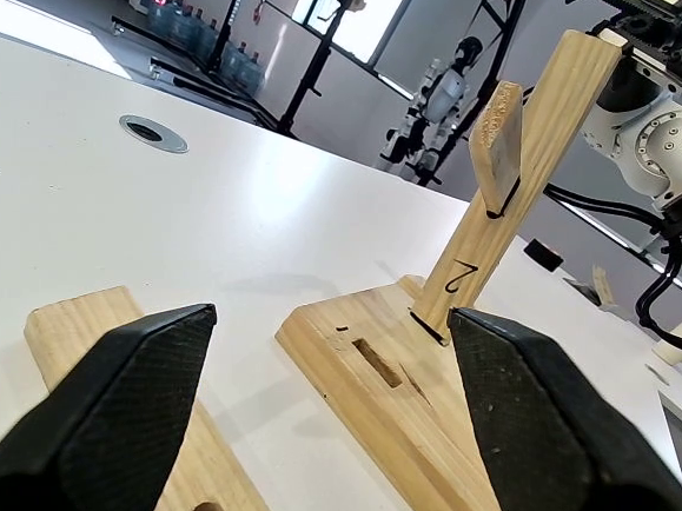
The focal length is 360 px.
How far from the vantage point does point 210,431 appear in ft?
0.418

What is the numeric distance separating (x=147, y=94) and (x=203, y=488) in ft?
1.394

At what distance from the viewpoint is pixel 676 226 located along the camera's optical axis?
0.286 m

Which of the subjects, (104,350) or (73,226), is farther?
(73,226)

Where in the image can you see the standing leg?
(517,178)

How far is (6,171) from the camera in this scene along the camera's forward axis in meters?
0.209

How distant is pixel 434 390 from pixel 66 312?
183 mm

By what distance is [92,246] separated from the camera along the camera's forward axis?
0.200m

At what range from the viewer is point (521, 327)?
0.072 m

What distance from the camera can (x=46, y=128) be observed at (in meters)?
0.261

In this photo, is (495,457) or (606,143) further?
(606,143)

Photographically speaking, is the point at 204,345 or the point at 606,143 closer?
the point at 204,345

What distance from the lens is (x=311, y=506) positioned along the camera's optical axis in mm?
141

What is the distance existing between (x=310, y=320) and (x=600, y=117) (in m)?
0.293

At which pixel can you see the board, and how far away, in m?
(402, 407), 0.178 m

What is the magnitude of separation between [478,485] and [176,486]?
0.132 metres

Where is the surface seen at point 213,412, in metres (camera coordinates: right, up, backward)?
(-0.057, -0.070, -0.154)

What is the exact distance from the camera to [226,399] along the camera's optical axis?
16.3cm

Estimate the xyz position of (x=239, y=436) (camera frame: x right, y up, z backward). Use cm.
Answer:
(-4.4, -7.9, -15.1)
